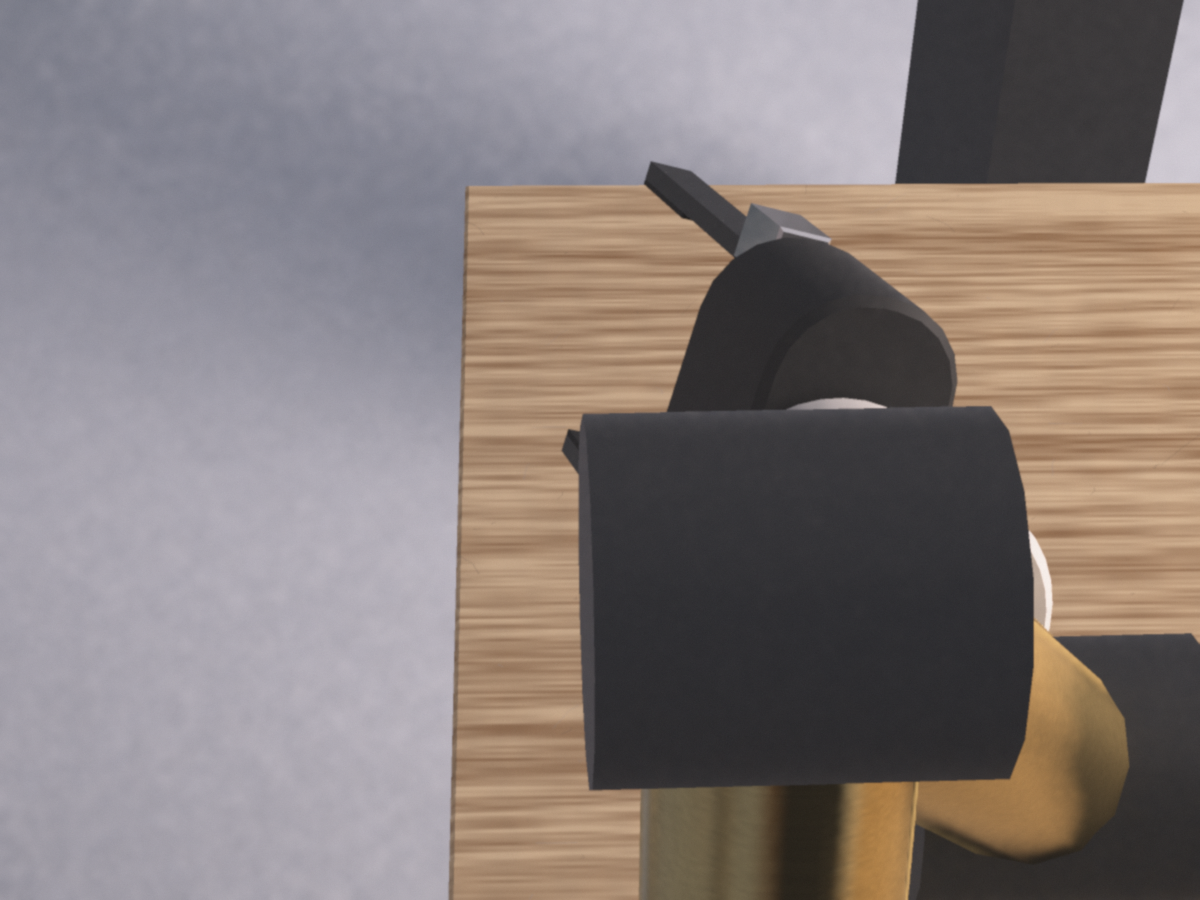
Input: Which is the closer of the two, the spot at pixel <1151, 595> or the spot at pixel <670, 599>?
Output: The spot at pixel <670, 599> is closer to the camera.
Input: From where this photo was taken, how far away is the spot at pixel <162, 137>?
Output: The depth is 244.9 cm.
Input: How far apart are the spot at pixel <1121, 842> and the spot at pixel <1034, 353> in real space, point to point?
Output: That's roughly 65.8 cm.
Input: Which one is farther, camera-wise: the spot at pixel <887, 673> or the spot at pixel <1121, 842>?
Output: The spot at pixel <1121, 842>.
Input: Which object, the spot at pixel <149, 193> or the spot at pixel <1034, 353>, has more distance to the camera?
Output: That's the spot at pixel <149, 193>.
